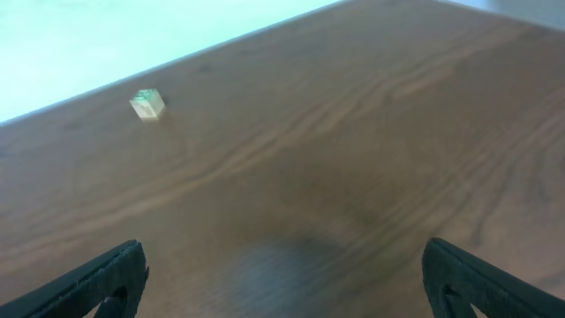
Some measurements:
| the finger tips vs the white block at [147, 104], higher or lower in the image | Lower |
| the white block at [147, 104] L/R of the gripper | Left |
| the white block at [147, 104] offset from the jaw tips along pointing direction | 32 cm |
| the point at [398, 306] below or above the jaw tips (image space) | Below |
